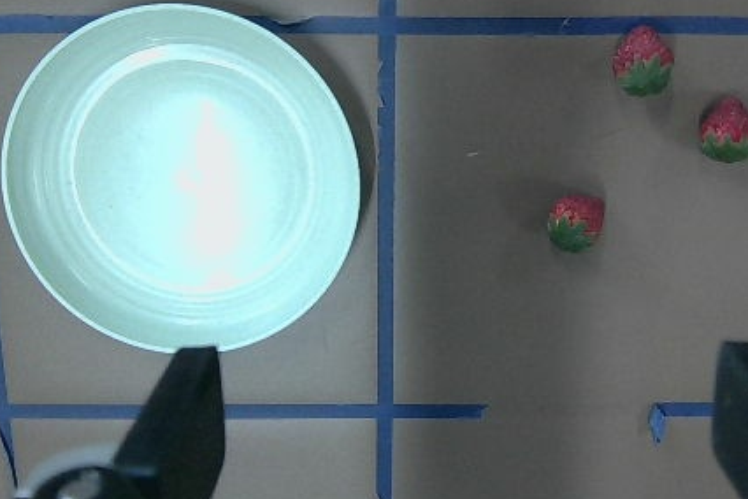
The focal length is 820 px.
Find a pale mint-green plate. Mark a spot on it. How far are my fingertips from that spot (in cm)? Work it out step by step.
Where the fingertips would meet: pixel (466, 366), depth: about 15.9 cm
Pale mint-green plate: pixel (179, 160), depth: about 46.3 cm
Forward = object depth - fingertip depth = 46.3 - 15.9 = 30.4 cm
Right of the fingertips: about -13.9 cm
Down from the fingertips: about -4.2 cm
Distance = sqrt(forward^2 + right^2 + down^2) = sqrt(30.4^2 + (-13.9)^2 + (-4.2)^2) = 33.7 cm
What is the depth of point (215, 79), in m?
0.451
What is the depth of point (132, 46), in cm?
44.2
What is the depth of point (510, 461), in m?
0.515
